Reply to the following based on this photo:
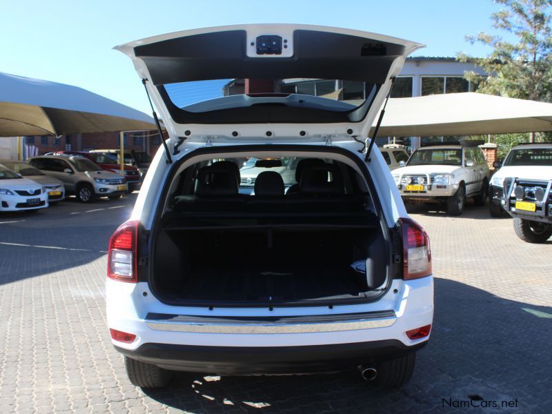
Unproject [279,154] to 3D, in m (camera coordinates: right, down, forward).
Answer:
(0.03, -0.39, 3.67)

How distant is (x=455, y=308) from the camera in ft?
16.6

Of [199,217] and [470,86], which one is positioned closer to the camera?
[199,217]

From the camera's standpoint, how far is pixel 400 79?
80.5 feet

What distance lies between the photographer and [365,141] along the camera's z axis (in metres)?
3.66

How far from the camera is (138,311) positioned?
276 cm

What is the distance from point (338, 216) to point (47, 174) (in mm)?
15119

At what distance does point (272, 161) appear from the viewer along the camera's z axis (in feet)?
20.0

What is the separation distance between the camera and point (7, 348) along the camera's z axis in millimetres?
4121

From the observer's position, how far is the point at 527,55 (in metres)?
15.7

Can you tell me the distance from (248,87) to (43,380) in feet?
8.43

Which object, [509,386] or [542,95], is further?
[542,95]

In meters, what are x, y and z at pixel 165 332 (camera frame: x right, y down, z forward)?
(-0.59, 0.67, 2.66)

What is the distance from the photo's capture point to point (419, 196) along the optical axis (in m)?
12.5

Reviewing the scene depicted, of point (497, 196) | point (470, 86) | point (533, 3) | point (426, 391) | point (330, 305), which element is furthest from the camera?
point (470, 86)

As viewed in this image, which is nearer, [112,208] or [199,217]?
[199,217]

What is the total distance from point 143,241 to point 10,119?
18899 millimetres

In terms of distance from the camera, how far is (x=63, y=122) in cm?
1983

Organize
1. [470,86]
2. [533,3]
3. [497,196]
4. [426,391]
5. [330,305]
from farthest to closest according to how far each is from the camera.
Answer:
[470,86] > [533,3] > [497,196] > [426,391] > [330,305]

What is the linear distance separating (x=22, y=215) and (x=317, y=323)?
508 inches

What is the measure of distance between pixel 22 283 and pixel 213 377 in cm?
381

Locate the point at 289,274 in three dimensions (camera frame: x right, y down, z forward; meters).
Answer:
(0.11, 0.54, 3.96)

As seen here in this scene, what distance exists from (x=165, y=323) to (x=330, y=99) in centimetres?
212
